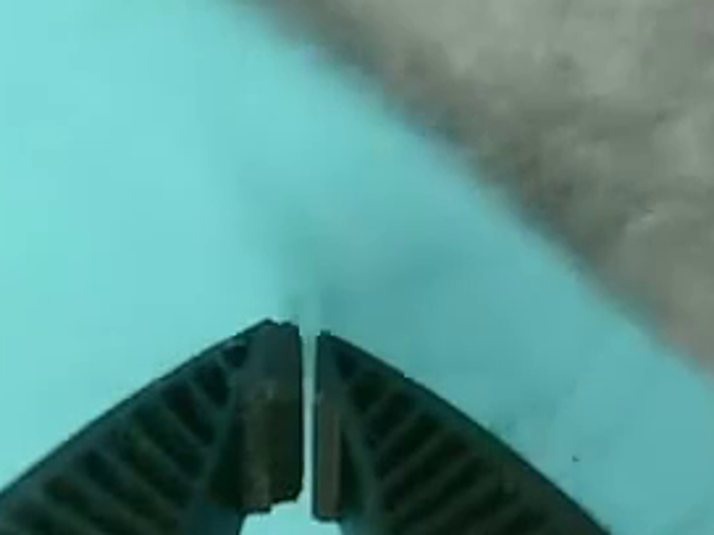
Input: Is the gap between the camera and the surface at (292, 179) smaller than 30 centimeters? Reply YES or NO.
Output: YES.
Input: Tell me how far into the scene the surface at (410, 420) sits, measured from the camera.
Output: 11.8 centimeters.
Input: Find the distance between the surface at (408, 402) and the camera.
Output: 12.1 centimeters.
